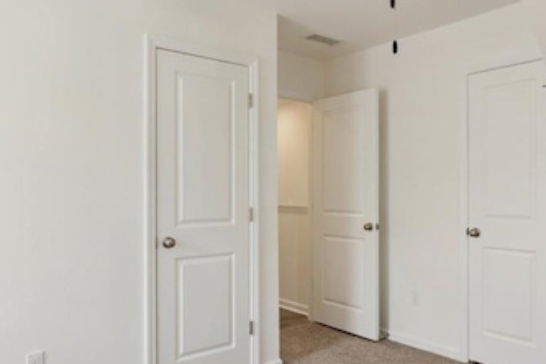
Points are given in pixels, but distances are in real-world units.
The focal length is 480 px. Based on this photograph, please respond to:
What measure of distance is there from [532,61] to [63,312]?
3054 millimetres

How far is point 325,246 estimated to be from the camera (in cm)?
434

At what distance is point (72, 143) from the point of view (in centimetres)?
269

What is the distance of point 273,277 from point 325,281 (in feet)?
3.71

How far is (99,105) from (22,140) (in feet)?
1.32

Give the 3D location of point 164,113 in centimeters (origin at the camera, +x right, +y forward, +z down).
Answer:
(-60, 296, -39)

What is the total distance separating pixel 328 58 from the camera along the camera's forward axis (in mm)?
4445

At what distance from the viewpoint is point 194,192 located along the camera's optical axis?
3.05 meters

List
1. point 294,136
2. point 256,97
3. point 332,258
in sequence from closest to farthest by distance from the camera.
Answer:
point 256,97, point 332,258, point 294,136

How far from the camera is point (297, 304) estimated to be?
16.3 ft

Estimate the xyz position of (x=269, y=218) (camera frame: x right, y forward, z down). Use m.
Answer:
(0.00, 3.35, 0.25)

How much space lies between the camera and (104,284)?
2763 mm

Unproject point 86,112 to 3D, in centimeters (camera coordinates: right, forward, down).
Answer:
(-95, 273, -36)

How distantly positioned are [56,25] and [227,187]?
4.11ft

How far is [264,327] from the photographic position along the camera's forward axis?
10.9 ft

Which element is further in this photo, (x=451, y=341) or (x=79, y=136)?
(x=451, y=341)

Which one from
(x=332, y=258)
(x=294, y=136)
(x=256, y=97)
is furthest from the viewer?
(x=294, y=136)

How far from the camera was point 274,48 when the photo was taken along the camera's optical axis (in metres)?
3.40

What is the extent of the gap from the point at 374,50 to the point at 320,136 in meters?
0.90

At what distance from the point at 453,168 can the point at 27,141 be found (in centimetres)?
262

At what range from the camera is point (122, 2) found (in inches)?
112

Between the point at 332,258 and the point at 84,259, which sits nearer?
the point at 84,259

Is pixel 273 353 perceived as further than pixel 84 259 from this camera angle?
Yes
